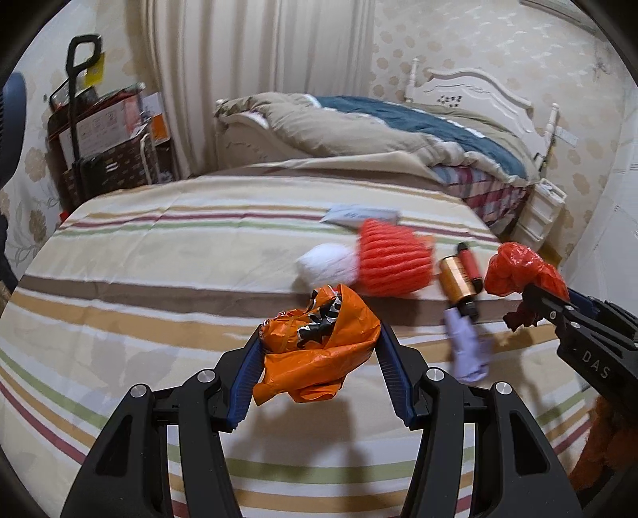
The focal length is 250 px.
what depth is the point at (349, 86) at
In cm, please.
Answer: 189.0 cm, roughly.
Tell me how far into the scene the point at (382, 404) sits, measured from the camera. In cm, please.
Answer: Maybe 14.2 cm.
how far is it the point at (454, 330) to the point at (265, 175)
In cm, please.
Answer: ~34.5 cm
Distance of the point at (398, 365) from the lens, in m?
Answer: Roughly 0.080 m from the viewpoint.
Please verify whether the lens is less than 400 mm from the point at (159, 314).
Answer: Yes.
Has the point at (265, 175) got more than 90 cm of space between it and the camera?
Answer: No.
